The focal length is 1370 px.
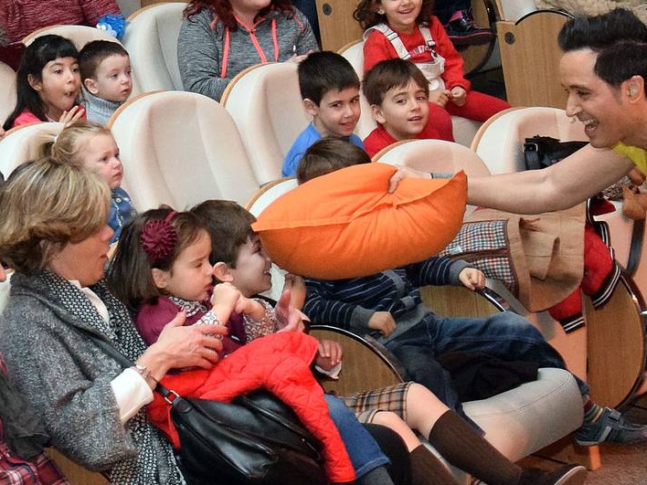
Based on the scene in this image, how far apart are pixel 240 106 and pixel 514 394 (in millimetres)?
1462

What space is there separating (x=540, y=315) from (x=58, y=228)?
5.00 feet

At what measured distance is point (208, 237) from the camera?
8.89ft

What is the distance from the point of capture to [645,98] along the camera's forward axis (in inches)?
100

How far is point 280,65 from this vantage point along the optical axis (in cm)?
435

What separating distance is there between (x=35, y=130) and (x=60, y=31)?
0.94 meters

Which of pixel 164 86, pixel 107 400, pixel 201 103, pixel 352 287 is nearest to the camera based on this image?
pixel 107 400

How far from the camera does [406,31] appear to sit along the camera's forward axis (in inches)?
193

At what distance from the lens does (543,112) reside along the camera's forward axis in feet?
13.4

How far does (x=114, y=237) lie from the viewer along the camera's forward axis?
3498 millimetres

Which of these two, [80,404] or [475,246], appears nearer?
[80,404]

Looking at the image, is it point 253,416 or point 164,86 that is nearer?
point 253,416

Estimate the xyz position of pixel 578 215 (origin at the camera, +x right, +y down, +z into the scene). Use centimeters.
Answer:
(63, -7, 343)

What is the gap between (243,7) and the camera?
4818mm

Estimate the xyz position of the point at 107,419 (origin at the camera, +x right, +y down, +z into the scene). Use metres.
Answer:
(-0.37, 0.31, 2.36)

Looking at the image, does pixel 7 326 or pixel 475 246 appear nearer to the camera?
pixel 7 326

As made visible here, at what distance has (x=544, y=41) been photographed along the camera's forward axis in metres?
5.36

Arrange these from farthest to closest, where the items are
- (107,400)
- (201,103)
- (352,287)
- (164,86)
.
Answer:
(164,86), (201,103), (352,287), (107,400)

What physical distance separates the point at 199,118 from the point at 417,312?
1028mm

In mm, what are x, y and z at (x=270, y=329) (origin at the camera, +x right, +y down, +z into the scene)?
(-112, 182, 2866)

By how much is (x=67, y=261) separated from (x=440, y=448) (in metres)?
0.91

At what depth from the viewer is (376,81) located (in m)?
4.15

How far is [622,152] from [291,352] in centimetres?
79
